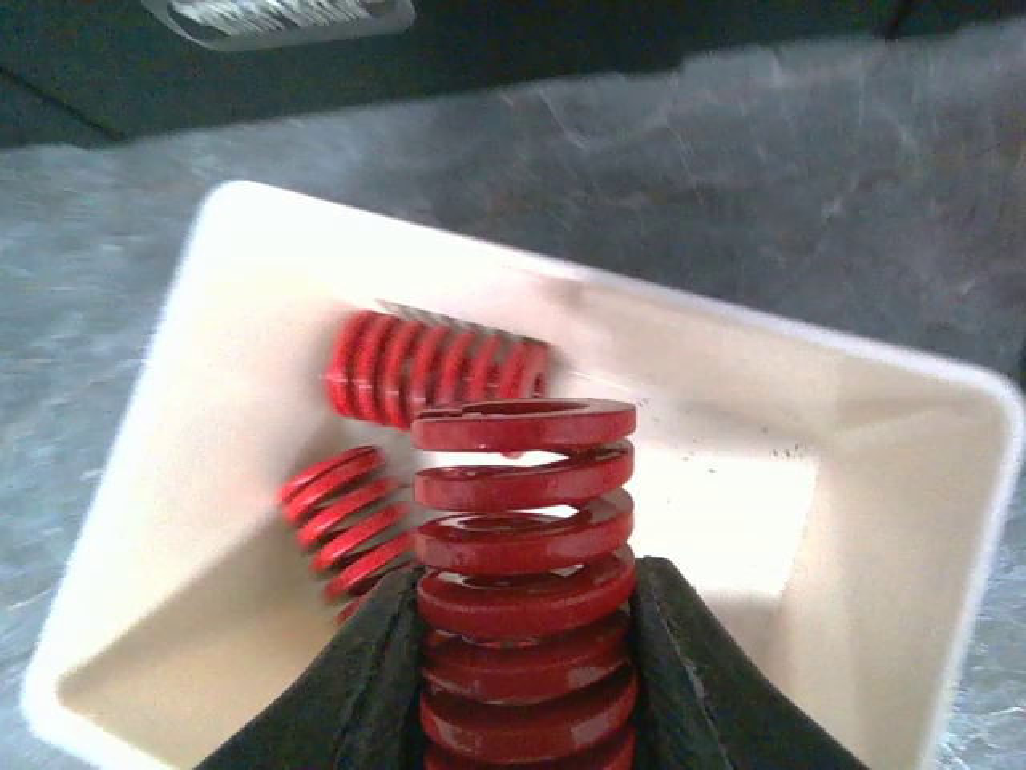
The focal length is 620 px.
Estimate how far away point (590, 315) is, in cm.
12.8
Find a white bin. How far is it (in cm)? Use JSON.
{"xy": [824, 480], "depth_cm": 15.3}
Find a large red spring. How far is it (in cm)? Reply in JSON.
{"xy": [521, 592], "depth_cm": 7.7}
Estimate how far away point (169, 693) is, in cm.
12.6
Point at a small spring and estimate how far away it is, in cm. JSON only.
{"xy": [340, 504], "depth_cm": 15.1}
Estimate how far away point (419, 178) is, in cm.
19.1
